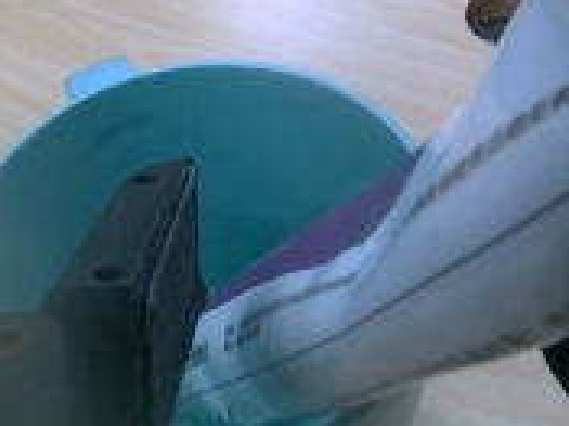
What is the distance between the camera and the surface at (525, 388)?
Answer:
202 mm.
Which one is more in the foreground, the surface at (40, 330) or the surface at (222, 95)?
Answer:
The surface at (40, 330).
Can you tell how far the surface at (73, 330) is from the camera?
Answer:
72 mm.
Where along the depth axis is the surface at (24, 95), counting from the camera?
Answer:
307 mm.
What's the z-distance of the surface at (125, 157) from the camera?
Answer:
159 mm.
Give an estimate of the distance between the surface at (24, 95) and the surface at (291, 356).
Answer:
264 mm.
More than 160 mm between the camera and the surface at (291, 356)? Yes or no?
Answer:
No.
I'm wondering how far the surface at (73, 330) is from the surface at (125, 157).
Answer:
91 mm.
